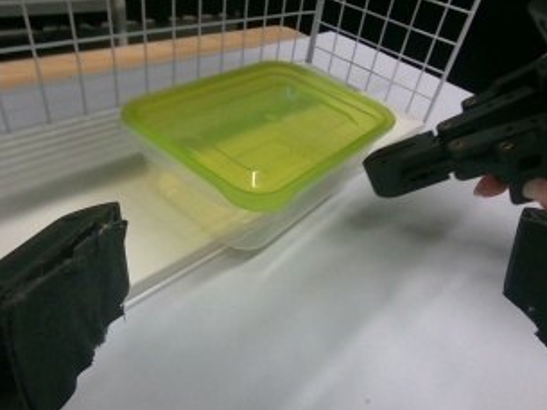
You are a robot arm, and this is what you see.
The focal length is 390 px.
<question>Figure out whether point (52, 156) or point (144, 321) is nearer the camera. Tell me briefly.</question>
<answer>point (144, 321)</answer>
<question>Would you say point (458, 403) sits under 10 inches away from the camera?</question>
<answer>yes</answer>
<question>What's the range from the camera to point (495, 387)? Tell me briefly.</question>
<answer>7.5 inches.</answer>
